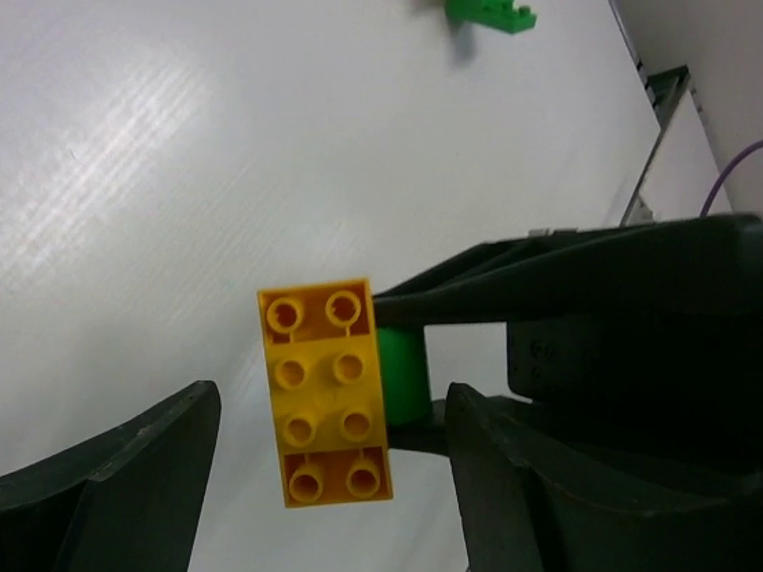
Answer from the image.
Lining my fingers up with the yellow brick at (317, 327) takes a sideways move of 0.3 cm to the left.
